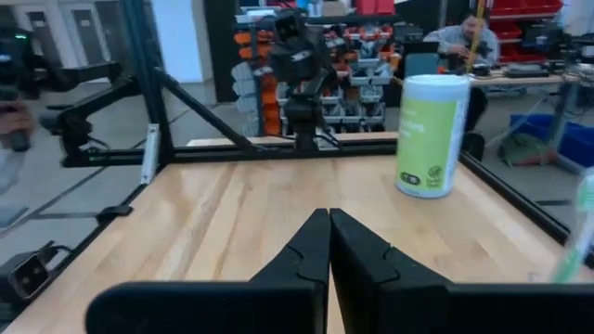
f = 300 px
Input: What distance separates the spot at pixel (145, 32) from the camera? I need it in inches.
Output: About 26.0 in.
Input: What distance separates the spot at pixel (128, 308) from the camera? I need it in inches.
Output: About 1.4 in.
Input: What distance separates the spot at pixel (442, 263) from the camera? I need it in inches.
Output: About 16.2 in.
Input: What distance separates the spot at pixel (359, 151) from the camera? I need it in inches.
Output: About 30.4 in.
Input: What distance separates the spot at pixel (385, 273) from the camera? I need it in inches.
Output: About 2.4 in.
